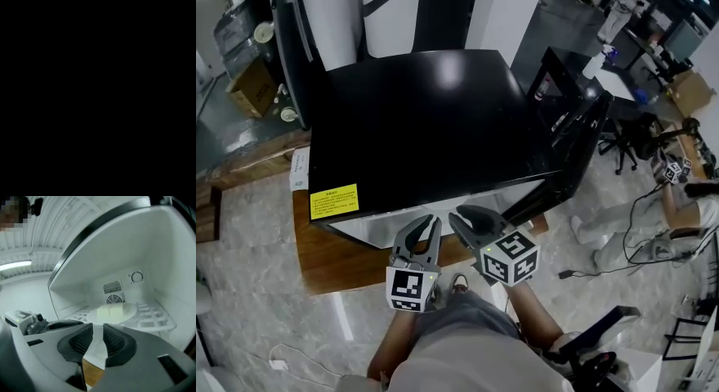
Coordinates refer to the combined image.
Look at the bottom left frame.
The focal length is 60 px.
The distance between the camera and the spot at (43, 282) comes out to 2.64 metres.
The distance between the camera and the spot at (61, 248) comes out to 1.79 metres.
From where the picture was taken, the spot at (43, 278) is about 2.67 metres away.
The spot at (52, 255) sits 1.87 metres from the camera.
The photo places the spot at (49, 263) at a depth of 2.26 metres.
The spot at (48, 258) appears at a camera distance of 1.89 metres.
